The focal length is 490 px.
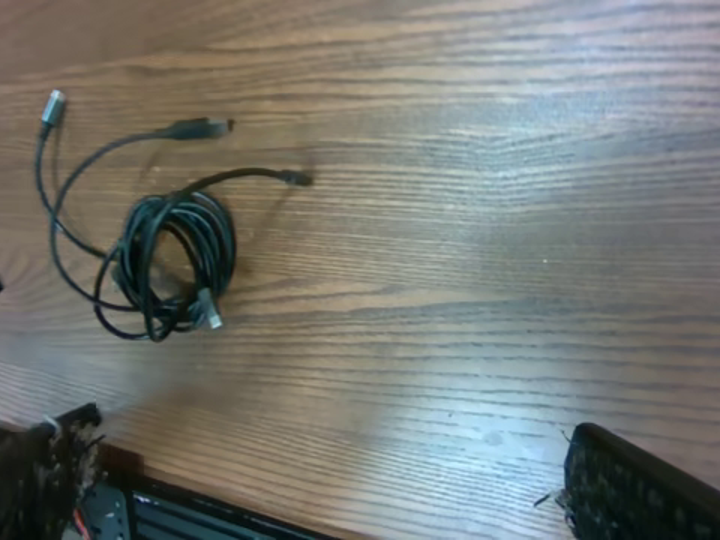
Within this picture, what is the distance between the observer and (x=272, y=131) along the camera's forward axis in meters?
0.326

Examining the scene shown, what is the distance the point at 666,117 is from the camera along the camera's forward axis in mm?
245

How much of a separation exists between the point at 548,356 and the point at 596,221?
8.1 cm

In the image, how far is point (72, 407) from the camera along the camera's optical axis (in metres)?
0.474

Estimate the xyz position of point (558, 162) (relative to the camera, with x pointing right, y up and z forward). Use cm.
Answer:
(10.6, 5.8, 26.7)

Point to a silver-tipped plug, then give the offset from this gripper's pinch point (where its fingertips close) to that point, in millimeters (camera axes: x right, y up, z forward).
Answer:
(53, 105), offset (-251, 172, 295)

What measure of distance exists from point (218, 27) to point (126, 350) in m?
0.281

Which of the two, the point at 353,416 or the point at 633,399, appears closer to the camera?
the point at 633,399

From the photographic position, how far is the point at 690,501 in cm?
6.6

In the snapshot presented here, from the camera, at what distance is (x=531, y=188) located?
0.274 metres

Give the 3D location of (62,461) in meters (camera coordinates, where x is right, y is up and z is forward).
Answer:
(-0.052, -0.034, 0.082)

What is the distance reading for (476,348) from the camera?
0.305m

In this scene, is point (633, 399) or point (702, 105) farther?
point (633, 399)

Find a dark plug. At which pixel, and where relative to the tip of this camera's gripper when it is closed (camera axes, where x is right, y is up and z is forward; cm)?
[203, 126], offset (-10.6, 13.7, 24.5)

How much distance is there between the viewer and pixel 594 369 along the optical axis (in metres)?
0.282

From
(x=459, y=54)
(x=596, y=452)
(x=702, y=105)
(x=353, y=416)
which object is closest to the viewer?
(x=596, y=452)

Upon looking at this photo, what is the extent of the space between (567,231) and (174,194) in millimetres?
269

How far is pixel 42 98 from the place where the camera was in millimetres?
404

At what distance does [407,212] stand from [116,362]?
31.0cm
